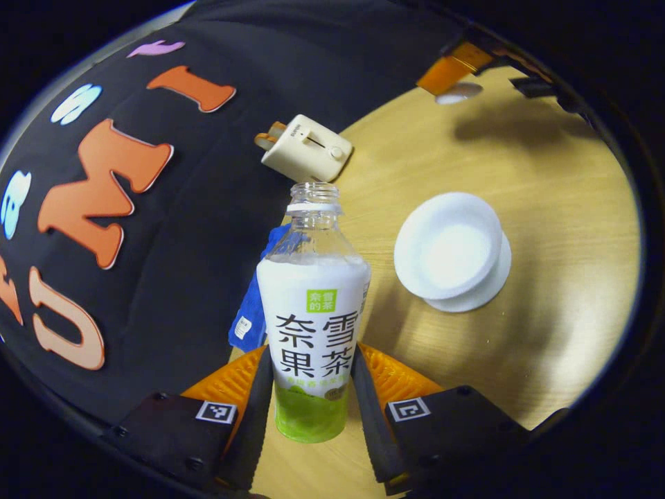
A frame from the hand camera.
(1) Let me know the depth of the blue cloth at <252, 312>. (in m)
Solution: 0.455 m
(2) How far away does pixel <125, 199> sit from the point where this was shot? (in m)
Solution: 0.331 m
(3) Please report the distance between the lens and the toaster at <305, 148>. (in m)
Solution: 0.384 m
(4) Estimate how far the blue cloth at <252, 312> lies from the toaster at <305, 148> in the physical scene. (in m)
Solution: 0.409 m
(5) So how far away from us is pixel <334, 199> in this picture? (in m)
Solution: 0.109 m
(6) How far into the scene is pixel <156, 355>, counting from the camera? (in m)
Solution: 0.379 m
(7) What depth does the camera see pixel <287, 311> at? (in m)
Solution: 0.093 m
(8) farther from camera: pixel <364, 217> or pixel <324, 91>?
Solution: Pixel <324, 91>
